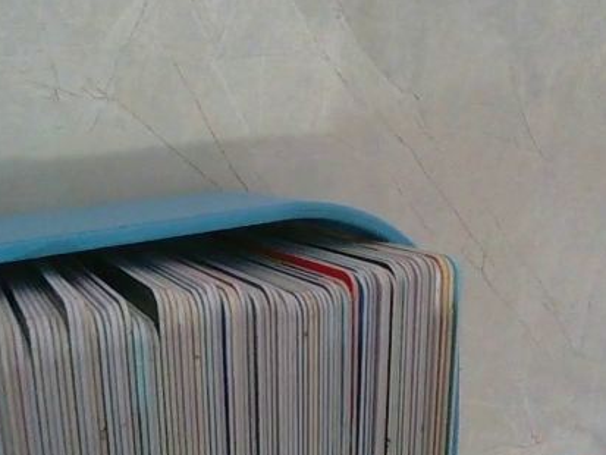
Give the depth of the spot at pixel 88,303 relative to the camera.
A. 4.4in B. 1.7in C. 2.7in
C
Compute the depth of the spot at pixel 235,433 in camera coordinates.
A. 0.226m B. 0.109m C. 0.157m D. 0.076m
D
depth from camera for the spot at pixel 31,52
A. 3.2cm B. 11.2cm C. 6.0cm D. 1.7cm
B
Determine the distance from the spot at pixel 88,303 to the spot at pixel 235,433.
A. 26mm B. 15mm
A
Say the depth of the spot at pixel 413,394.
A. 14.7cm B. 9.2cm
B
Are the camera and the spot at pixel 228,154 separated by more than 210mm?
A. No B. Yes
A
